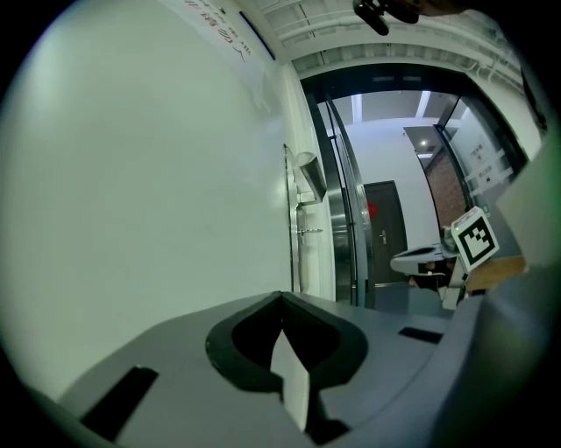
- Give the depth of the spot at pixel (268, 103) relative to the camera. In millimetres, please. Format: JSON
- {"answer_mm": 234}
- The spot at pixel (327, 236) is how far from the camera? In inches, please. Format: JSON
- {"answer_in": 13.5}
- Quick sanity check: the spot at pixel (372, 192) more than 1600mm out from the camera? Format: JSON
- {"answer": true}
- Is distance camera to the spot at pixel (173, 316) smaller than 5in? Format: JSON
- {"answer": true}
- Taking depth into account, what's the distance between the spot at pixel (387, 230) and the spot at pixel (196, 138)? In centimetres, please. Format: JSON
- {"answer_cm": 342.5}
